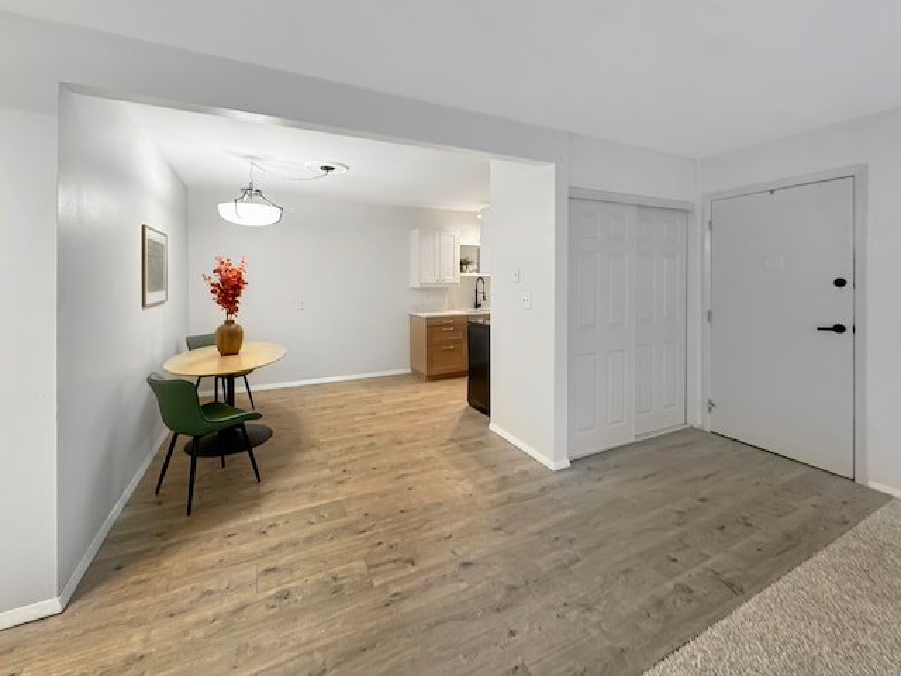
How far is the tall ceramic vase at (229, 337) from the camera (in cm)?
334.4
